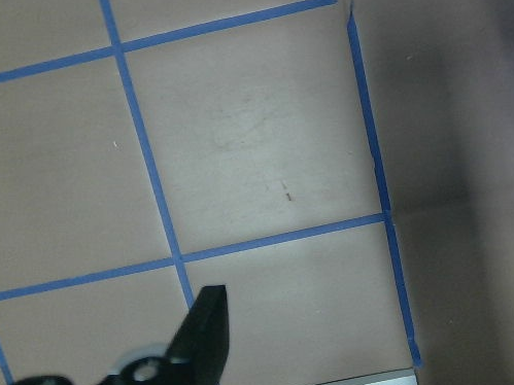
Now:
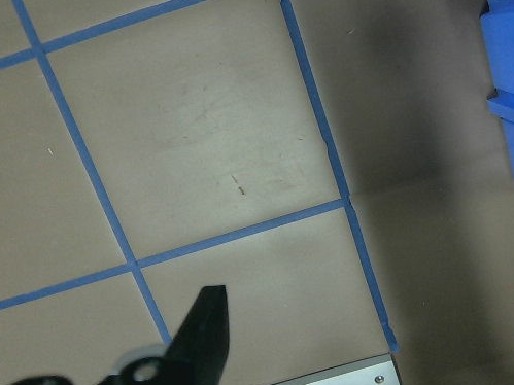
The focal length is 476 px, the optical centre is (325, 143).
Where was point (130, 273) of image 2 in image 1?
[173, 267]
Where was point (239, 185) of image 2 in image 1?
[287, 192]
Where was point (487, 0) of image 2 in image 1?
out of view
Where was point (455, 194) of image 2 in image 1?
[492, 219]
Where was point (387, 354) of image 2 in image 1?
[411, 369]
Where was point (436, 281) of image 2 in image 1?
[465, 302]
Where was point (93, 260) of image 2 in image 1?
[140, 251]
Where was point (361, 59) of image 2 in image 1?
[415, 83]
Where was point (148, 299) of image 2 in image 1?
[188, 293]
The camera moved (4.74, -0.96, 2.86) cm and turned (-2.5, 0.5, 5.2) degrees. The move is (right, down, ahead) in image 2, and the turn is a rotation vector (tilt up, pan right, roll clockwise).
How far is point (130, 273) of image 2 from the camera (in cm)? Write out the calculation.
Match in image 1: (173, 267)
Lens distortion: small
Without the rotation = (173, 267) rotated by (2.5, -0.5, -5.2) degrees = (181, 259)
Disparity in x = 181 - 130 = 51 px
Pixels from centre = 181 - 325 = -144 px
Depth = (focal length * move right - pixels from centre * move ahead) / disparity = (476 * 4.74 - (-144) * 2.86) / 51 = (2256.24 - (-411.84)) / 51 = 2668.08 / 51 = 52.3 cm
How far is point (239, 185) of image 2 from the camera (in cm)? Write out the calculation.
Match in image 1: (287, 192)
Lens distortion: small
Without the rotation = (287, 192) rotated by (2.5, -0.5, -5.2) degrees = (287, 175)
Disparity in x = 287 - 239 = 48 px
Pixels from centre = 287 - 325 = -38 px
Depth = (focal length * move right - pixels from centre * move ahead) / disparity = (476 * 4.74 - (-38) * 2.86) / 48 = (2256.24 - (-108.68)) / 48 = 2364.92 / 48 = 49.3 cm
